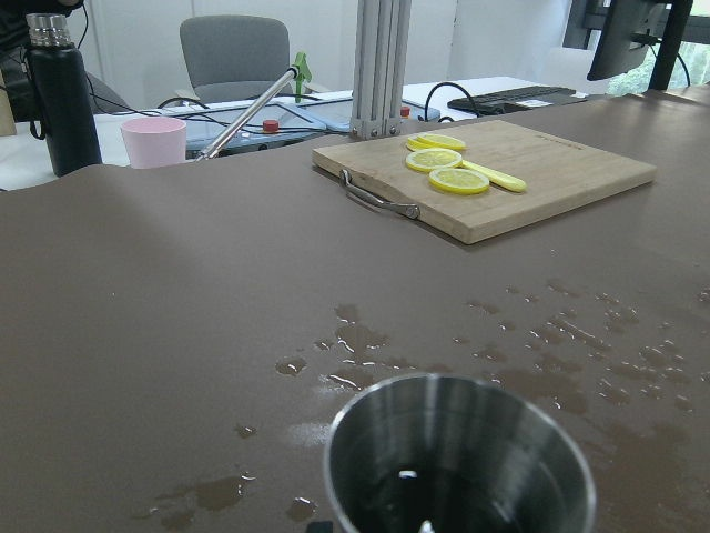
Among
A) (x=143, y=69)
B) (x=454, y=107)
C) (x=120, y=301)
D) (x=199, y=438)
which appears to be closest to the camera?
(x=199, y=438)

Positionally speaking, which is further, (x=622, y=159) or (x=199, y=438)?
(x=622, y=159)

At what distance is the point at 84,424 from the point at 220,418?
2.44 inches

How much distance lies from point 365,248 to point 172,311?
158mm

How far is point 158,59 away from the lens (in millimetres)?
2250

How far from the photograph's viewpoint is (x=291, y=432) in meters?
0.245

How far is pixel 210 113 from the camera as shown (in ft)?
3.439

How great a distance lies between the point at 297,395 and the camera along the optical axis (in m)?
0.266

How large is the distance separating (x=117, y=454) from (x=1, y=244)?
0.245m

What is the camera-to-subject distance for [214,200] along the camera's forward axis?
0.480 metres

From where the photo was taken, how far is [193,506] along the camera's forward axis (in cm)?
20.9

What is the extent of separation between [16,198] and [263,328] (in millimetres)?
305

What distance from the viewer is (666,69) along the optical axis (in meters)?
1.169

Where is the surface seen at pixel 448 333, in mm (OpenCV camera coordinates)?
(58, 40, 321)

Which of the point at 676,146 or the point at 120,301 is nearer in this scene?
the point at 120,301

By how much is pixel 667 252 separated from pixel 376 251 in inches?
9.91

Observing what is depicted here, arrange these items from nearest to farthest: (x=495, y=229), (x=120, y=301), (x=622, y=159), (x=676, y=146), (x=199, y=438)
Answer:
(x=199, y=438)
(x=120, y=301)
(x=495, y=229)
(x=622, y=159)
(x=676, y=146)

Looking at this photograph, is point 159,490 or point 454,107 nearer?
point 159,490

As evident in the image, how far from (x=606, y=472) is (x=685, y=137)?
2.486ft

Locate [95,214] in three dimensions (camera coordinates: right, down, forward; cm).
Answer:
(-22.0, -4.6, 43.8)

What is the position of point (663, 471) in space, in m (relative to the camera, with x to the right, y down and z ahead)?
(0.143, 0.093, 0.238)

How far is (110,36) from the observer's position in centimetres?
210.5

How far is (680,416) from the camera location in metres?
0.269
